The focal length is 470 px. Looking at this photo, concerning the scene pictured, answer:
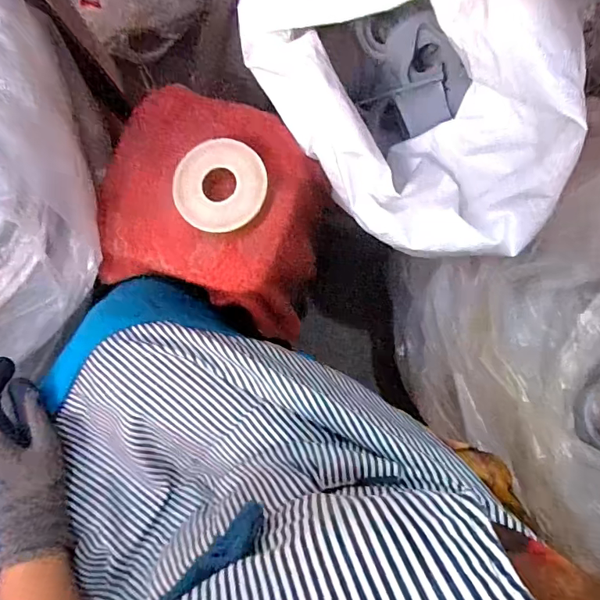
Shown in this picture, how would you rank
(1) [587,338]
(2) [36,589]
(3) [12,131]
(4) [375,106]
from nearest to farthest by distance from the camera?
1. (2) [36,589]
2. (3) [12,131]
3. (1) [587,338]
4. (4) [375,106]

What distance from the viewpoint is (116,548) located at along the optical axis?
0.425m

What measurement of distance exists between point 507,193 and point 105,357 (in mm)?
461

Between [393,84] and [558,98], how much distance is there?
0.995ft

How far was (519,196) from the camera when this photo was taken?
52.6cm

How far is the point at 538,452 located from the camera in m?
0.485

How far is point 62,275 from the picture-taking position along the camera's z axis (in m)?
0.513

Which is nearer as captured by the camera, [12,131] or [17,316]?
[12,131]

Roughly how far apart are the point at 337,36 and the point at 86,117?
36.5cm

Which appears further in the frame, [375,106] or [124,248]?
[375,106]

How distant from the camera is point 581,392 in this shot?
607 millimetres

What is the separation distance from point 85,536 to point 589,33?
1093mm

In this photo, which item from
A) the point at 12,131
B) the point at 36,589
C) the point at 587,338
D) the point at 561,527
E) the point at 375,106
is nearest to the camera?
the point at 36,589

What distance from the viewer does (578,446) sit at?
0.477m

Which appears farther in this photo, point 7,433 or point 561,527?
point 561,527

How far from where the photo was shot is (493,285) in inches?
22.25

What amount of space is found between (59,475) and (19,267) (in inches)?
8.75

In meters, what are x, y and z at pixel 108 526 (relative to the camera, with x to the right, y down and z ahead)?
(-0.176, 0.207, 0.432)

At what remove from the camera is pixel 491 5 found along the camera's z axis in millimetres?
424

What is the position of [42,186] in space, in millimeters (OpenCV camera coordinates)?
(-257, -114, 472)

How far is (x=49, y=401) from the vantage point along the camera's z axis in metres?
0.439

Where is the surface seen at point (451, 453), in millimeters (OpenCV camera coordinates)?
(146, 149, 457)

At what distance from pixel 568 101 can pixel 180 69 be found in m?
0.795
